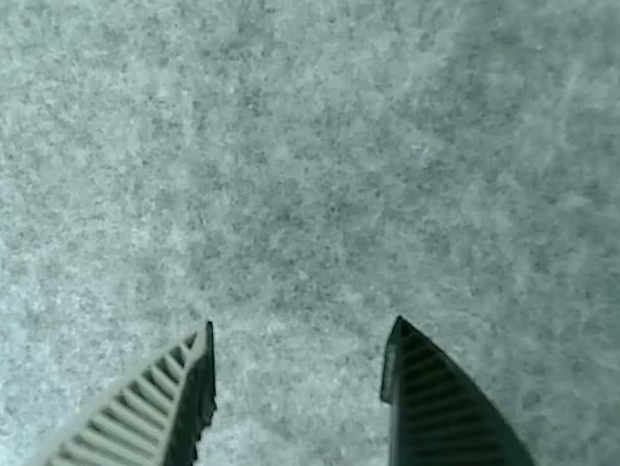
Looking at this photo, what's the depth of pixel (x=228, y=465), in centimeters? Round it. 15 centimeters
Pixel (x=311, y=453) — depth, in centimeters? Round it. 15 centimeters
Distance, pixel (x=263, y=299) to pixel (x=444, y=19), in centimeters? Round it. 8 centimeters
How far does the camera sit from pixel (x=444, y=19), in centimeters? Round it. 13 centimeters
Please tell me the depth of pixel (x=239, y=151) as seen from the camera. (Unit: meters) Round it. 0.14 meters
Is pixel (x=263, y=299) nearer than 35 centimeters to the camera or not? yep
